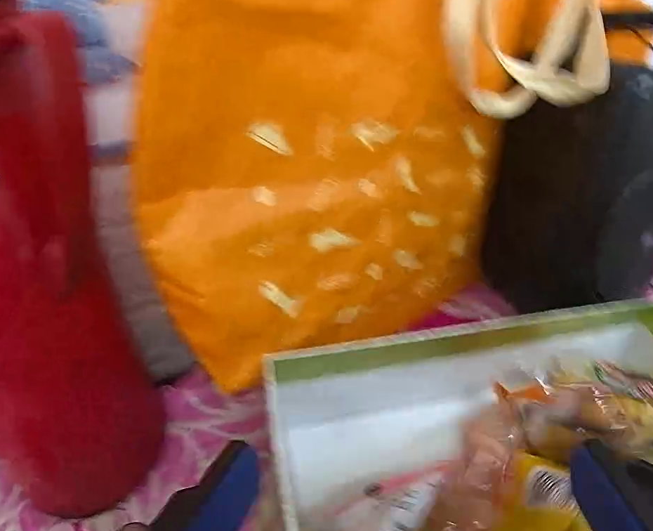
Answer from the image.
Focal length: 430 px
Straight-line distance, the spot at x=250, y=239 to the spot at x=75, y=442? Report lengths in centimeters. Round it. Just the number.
15

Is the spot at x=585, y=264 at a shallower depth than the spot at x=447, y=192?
yes

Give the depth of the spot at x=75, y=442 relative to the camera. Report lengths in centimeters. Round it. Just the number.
20

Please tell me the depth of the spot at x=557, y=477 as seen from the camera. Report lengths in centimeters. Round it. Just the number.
15

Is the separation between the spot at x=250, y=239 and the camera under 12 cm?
no

